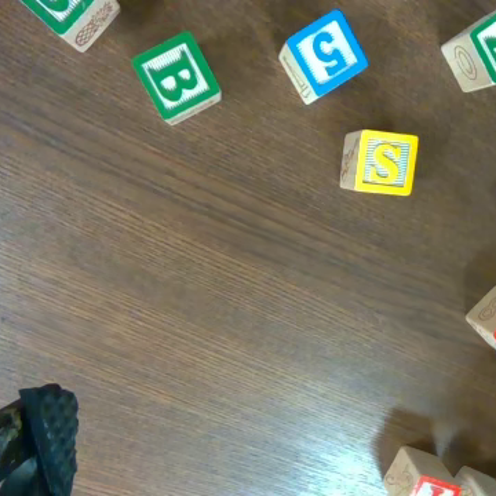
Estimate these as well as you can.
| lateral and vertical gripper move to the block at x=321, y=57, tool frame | right by 12 millimeters and up by 61 millimeters |
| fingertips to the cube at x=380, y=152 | 158 millimeters |
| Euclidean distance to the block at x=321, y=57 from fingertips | 169 millimeters |
